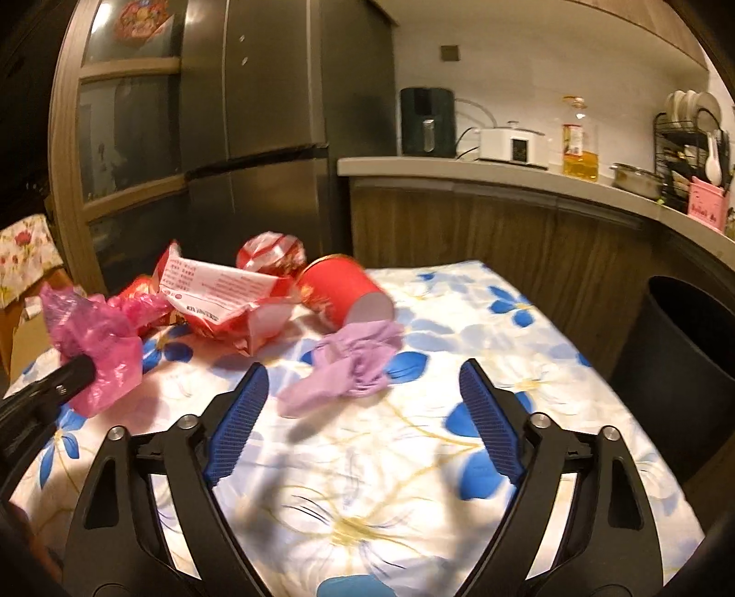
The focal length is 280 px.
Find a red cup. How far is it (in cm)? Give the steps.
Pixel: (342, 289)
Edges: (321, 319), (367, 276)
Apparent span = √((367 − 321)² + (319 − 276)²) = 63 px
Real span ≈ 5.5 cm
Depth = focal length × real span ÷ apparent span = 280 × 5.5 ÷ 63 = 24.4 cm
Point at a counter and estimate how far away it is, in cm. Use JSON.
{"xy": [506, 174], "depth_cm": 60.3}
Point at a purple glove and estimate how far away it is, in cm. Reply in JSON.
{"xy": [349, 368], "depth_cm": 17.2}
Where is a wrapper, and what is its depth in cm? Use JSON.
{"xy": [216, 294], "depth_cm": 20.1}
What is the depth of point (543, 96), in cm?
79.9
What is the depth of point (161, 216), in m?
0.964
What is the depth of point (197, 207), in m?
0.988
